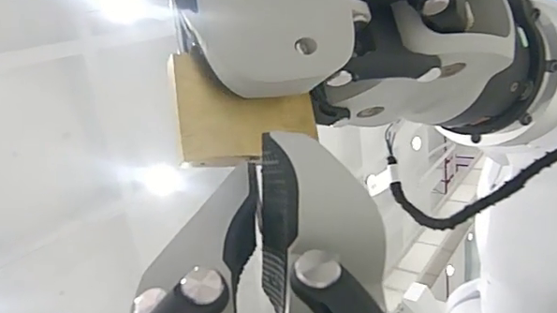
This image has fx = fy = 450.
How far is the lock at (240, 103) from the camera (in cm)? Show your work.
Physical size ≈ 4.3 cm
Opposite edges: (176, 113), (308, 94)
Apparent size = sqrt((308 - 176)^2 + (113 - 94)^2) = 133 px
Distance = focal length * physical size / apparent size = 450 * 4.3 / 133 = 14.5 cm
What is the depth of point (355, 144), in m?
5.40
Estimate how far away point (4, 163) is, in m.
2.75
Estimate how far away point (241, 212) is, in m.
0.12
